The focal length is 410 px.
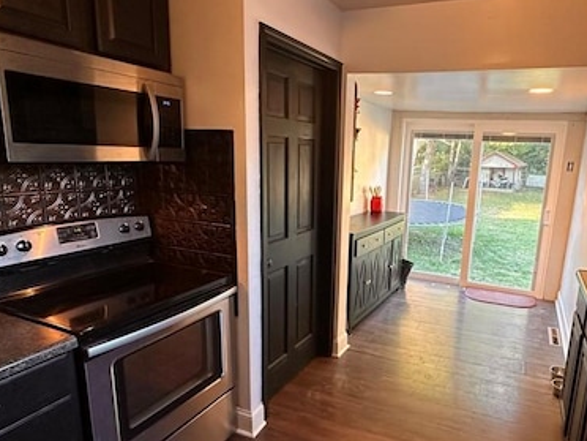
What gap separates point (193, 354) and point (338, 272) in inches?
51.0

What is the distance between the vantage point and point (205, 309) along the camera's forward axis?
6.41 feet

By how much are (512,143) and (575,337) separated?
288 cm

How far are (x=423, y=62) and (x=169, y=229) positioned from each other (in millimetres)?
1738

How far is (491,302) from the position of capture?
4048 mm

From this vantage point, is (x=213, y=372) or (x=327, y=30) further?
(x=327, y=30)

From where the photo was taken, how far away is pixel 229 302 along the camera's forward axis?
2098 mm

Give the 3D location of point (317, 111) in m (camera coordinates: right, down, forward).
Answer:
(0.19, -0.71, 2.72)

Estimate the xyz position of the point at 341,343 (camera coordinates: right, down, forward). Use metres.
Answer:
(0.40, 0.97, 3.12)

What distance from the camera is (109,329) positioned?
5.14 feet

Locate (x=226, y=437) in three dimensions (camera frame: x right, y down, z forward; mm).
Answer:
(-336, 1162, 2217)

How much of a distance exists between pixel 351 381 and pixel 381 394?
24 cm

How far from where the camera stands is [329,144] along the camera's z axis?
9.10ft

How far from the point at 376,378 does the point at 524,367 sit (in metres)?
1.14

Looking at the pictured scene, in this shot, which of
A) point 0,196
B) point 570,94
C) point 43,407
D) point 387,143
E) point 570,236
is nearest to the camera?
point 43,407

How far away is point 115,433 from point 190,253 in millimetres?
909

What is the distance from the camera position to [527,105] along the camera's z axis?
352 centimetres

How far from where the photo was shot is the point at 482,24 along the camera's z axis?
2.18 metres

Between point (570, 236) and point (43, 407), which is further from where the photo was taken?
point (570, 236)

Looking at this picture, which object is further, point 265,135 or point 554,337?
point 554,337

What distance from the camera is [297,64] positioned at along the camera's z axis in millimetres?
2458

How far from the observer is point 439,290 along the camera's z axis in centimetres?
451

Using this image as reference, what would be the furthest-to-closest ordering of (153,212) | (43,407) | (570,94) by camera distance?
(570,94), (153,212), (43,407)
